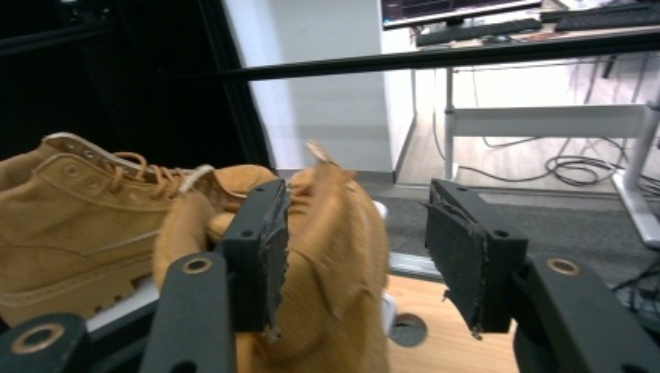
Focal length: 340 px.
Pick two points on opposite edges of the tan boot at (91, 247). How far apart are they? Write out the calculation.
Actual size ≈ 14.9 cm
Edge pixels: (91, 143), (91, 314)
Size in the image = 314 - 143 = 171 px
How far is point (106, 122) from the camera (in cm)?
123.8
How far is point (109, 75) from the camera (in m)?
1.221
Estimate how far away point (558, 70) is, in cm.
175.7
